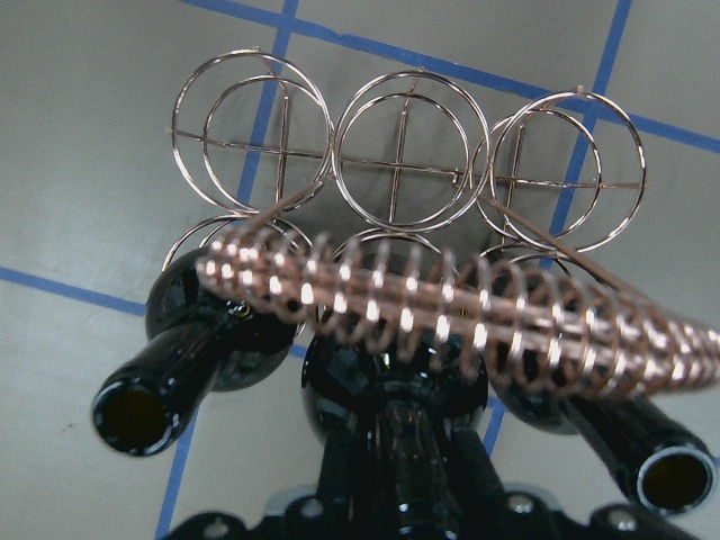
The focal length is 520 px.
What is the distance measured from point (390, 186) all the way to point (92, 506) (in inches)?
14.12

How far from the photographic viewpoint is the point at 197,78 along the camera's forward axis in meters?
0.385

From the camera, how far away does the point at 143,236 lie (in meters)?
0.399

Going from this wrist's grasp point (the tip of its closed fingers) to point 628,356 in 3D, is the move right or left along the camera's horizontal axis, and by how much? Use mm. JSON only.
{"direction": "right", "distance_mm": 69}

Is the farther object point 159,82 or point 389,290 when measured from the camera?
point 159,82

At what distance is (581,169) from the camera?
39.1cm

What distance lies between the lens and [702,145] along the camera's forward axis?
388mm

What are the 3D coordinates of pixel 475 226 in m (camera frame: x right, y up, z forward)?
(0.083, 0.030, 0.396)

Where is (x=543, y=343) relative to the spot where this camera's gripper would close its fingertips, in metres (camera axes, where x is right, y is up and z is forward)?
(0.047, 0.035, 0.010)

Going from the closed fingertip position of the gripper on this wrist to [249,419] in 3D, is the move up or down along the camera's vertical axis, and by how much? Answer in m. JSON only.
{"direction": "down", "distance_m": 0.062}

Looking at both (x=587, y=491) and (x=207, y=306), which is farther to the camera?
(x=587, y=491)

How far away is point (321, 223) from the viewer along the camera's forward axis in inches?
15.63

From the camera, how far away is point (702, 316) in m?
0.404

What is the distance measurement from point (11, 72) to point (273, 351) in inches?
12.70

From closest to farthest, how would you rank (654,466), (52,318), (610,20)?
(654,466) < (610,20) < (52,318)

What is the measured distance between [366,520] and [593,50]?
1.240 ft

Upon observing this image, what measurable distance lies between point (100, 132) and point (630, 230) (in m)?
0.408

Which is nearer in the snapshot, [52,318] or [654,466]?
[654,466]

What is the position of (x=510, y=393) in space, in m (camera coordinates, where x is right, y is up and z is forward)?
(0.067, -0.059, 0.243)

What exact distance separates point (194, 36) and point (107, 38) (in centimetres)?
6.4

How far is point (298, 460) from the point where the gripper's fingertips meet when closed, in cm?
28.7

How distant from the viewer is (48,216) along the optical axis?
398mm

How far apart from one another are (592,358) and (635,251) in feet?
0.906

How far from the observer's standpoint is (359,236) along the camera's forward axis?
0.388m

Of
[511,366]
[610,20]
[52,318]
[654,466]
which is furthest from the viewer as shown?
[52,318]

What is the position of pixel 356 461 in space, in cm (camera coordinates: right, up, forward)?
(-0.3, -5.1, 13.7)

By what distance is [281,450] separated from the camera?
420mm
